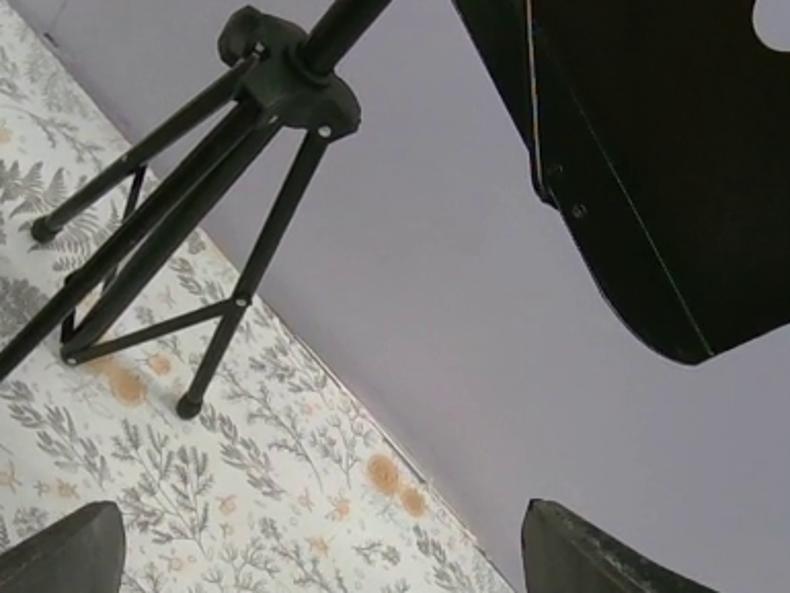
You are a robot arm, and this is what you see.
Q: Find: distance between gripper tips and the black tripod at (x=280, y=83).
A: approx. 275 millimeters
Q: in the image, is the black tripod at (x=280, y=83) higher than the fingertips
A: yes
